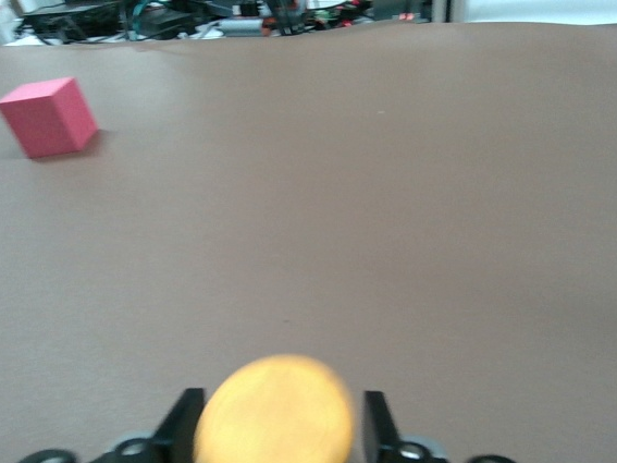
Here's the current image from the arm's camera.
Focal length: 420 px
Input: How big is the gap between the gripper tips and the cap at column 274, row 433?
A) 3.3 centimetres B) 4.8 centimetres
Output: B
